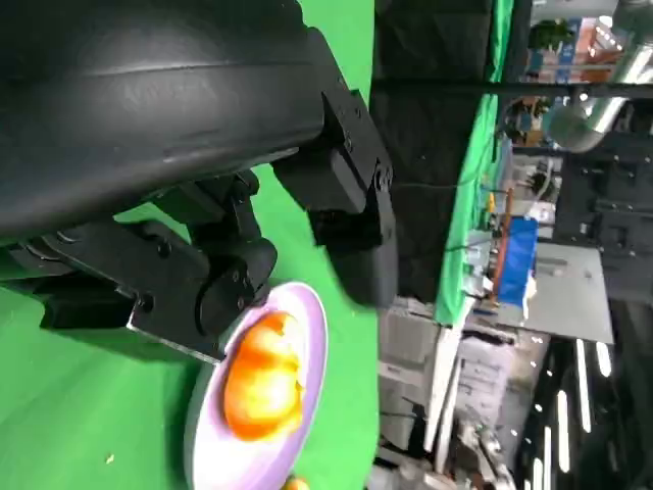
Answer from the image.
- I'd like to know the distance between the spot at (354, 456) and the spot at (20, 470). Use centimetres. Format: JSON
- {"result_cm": 61.1}
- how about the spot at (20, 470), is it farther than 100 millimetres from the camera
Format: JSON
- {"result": true}
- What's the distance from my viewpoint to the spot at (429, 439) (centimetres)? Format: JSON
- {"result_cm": 144.2}
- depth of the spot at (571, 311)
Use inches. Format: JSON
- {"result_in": 53.7}
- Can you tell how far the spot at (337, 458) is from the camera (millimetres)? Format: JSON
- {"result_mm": 600}
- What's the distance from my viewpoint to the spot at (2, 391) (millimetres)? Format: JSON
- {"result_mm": 164}
